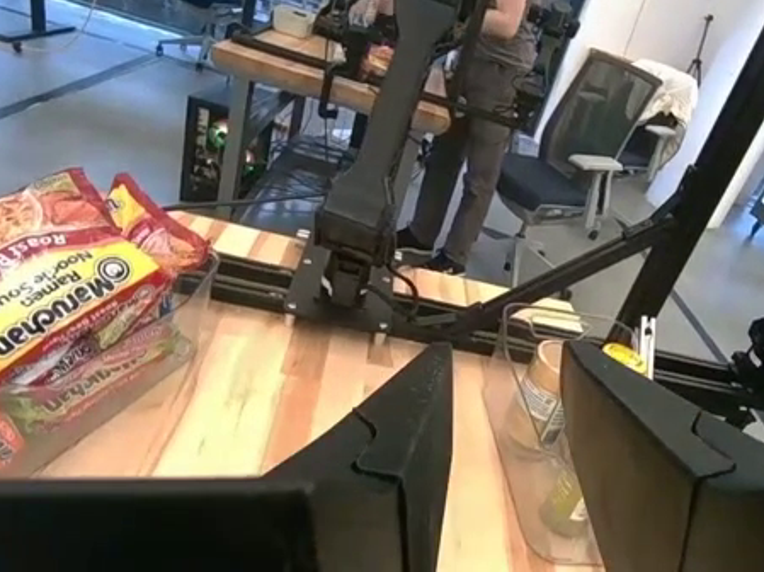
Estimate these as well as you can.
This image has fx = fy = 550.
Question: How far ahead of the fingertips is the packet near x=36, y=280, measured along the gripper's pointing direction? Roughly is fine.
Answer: Roughly 0.25 metres ahead of the tips.

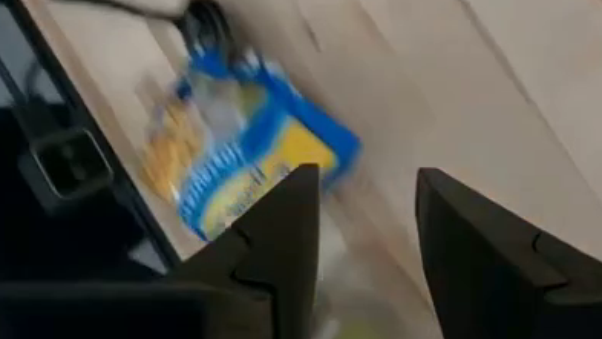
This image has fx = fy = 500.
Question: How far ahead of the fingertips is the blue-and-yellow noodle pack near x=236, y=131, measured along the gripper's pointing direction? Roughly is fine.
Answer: Roughly 0.13 metres ahead of the tips.

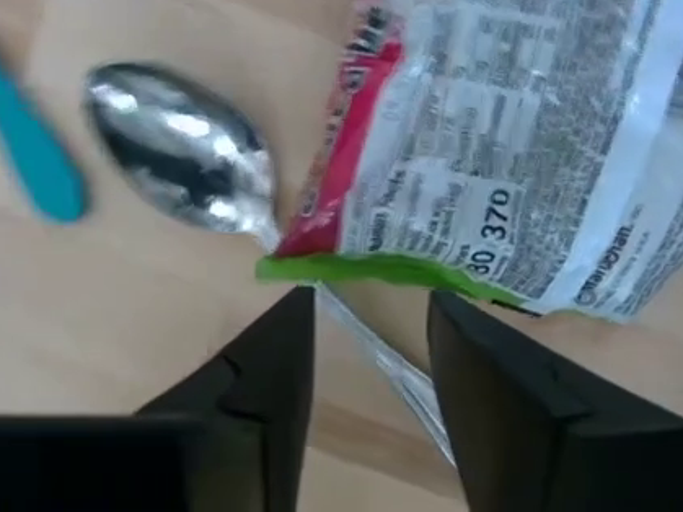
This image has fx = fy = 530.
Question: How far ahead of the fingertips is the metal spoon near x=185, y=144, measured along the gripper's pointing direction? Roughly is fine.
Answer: Roughly 0.05 metres ahead of the tips.

